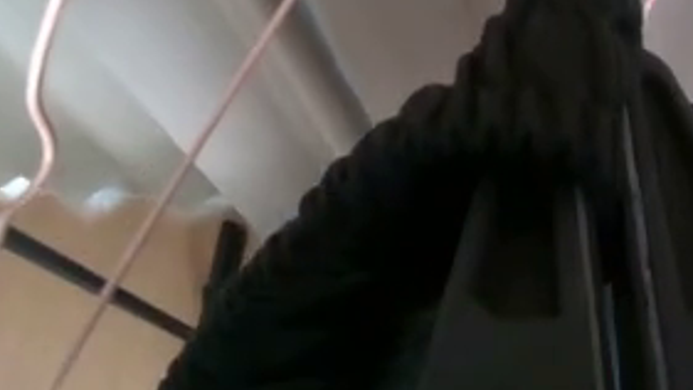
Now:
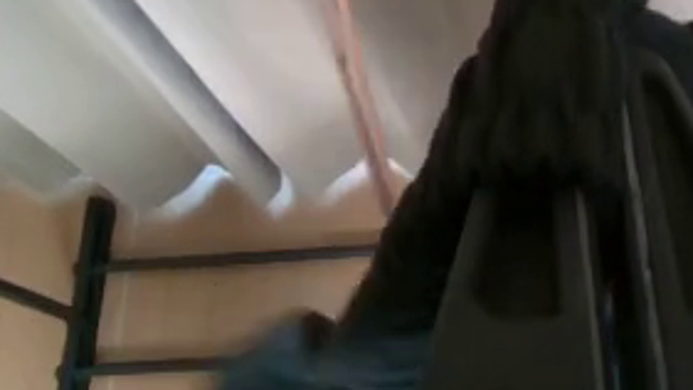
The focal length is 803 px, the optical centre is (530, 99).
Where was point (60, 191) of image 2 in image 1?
[197, 210]
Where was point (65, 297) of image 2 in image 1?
[190, 318]
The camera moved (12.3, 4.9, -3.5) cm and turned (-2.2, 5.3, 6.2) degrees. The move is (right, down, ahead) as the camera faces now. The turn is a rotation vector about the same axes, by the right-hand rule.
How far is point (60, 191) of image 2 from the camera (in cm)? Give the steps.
Same point in image 1: (197, 210)
Lens distortion: small
Corrected for the turn = (197, 210) rotated by (2.2, -5.3, -6.2) degrees = (122, 224)
Shift in x = 122 - 60 = 62 px
Pixels from centre = 122 - 530 = -408 px
Depth = (focal length * move right - pixels from centre * move ahead) / shift = (803 * 12.3 - (-408) * (-3.5)) / 62 = (9876.9 - 1428) / 62 = 8448.9 / 62 = 136.3 cm
